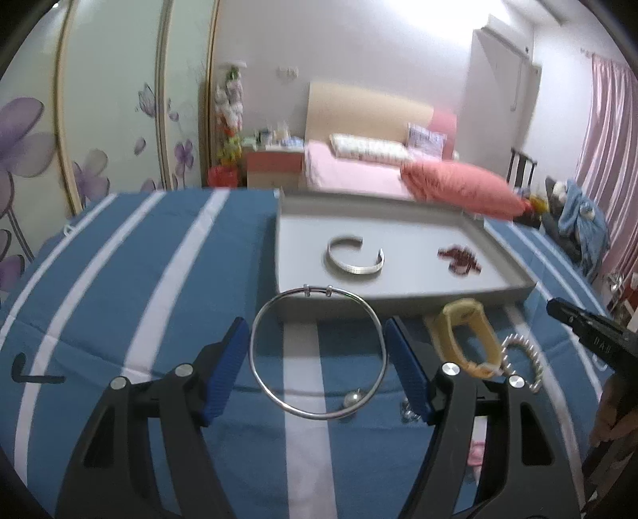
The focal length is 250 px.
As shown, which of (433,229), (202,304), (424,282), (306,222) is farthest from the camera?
(433,229)

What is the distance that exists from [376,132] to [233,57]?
147.3 cm

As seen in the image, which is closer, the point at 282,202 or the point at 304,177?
the point at 282,202

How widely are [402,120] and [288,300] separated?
7.600 feet

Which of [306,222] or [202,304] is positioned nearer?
[202,304]

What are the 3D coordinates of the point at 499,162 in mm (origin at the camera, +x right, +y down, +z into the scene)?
(2237, -1208, 2220)

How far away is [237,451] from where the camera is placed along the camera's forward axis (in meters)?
0.113

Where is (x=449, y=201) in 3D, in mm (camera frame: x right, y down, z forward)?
(683, -309, 1117)

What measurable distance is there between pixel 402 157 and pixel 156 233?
1.847m

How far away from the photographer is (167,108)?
1.048 metres

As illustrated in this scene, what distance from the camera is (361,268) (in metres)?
0.252

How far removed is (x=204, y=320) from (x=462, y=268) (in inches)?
12.22

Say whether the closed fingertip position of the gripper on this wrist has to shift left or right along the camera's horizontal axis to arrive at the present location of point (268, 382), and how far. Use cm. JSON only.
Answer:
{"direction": "left", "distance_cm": 3.5}

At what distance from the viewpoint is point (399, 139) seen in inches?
79.01

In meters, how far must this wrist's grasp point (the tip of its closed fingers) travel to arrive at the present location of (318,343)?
0.066

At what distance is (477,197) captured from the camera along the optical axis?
1.088m

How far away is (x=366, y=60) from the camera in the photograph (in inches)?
63.00

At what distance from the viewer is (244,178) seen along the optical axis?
198.3 centimetres

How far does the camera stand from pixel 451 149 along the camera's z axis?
2043 mm

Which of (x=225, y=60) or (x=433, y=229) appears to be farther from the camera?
(x=225, y=60)

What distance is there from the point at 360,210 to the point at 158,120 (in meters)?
1.408

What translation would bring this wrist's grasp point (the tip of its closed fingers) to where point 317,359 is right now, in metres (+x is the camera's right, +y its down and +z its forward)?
(0.000, 0.041, 0.047)

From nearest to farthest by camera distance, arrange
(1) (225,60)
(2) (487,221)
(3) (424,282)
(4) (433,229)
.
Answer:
(3) (424,282) < (4) (433,229) < (2) (487,221) < (1) (225,60)

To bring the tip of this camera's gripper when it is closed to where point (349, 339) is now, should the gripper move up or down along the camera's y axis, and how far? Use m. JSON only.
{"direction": "down", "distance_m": 0.031}

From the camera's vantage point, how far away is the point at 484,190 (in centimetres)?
108.9

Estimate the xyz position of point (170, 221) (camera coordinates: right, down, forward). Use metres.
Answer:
(-0.214, -0.057, 0.307)

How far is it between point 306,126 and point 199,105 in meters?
0.957
